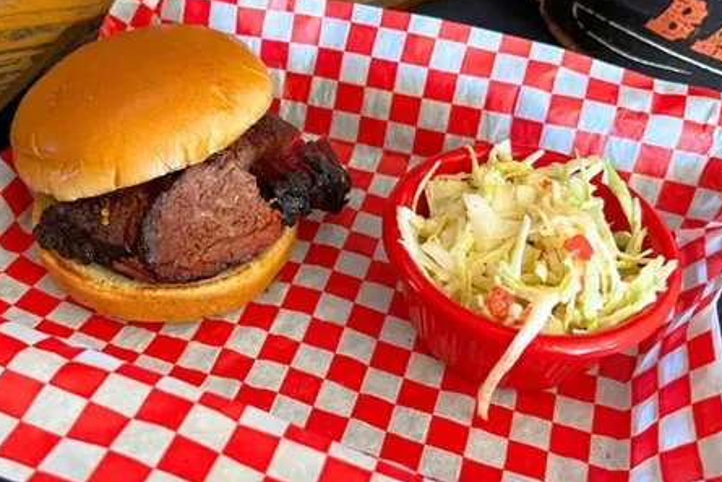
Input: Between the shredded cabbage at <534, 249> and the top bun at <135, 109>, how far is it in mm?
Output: 157
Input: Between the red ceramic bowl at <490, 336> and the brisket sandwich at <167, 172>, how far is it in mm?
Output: 134
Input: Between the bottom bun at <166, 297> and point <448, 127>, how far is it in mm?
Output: 159
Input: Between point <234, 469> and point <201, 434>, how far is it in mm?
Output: 16
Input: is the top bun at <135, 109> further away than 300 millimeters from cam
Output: Yes
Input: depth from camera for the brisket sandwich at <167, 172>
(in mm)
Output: 499
